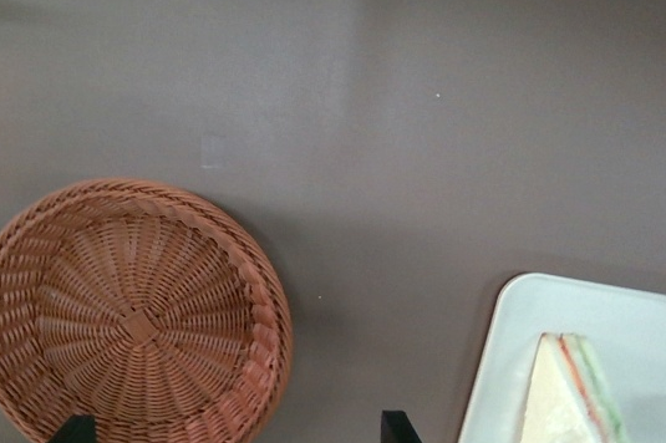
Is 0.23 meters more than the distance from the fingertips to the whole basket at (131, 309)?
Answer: nope
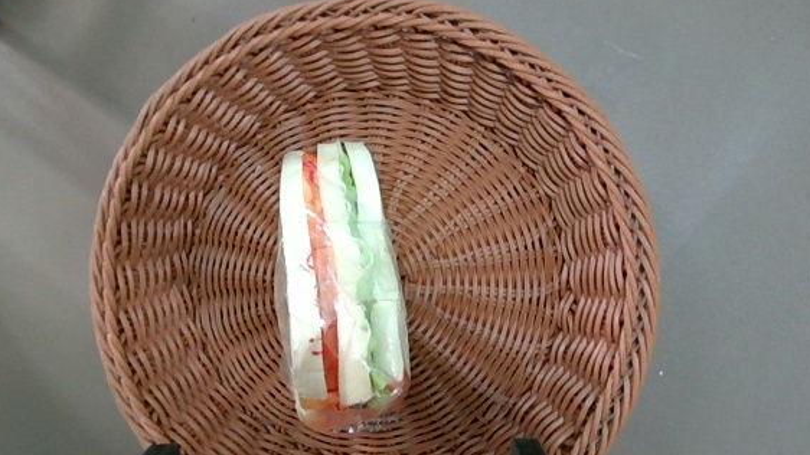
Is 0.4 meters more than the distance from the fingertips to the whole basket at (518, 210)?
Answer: yep
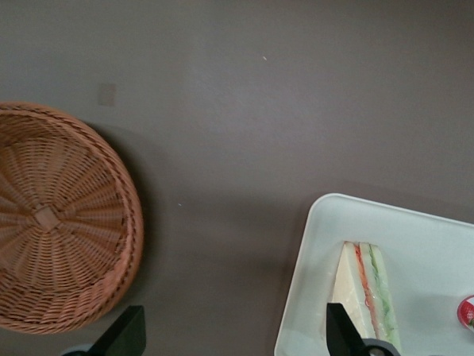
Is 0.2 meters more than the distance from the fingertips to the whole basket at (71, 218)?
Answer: nope
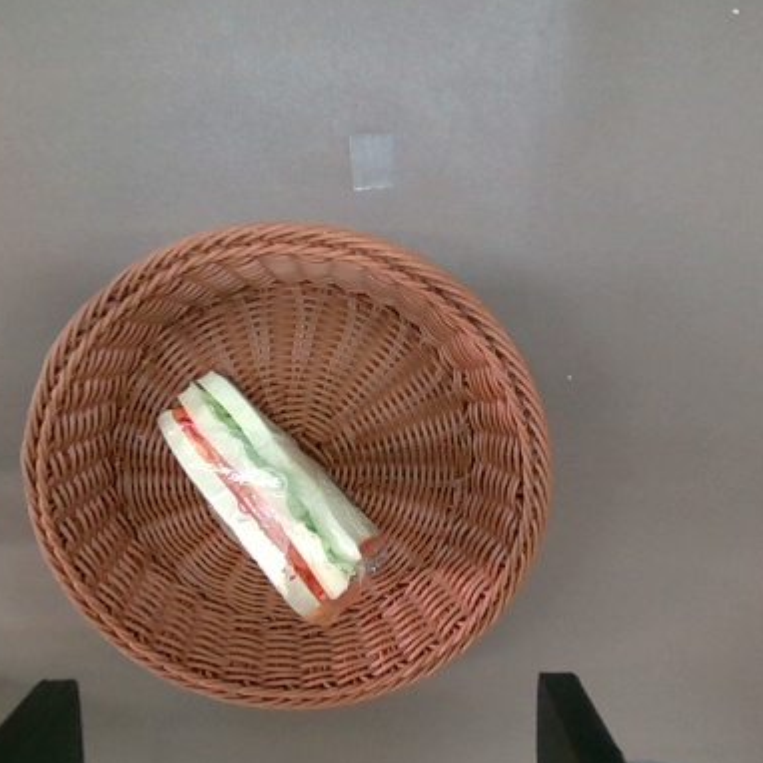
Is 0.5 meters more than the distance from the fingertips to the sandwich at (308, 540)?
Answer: yep
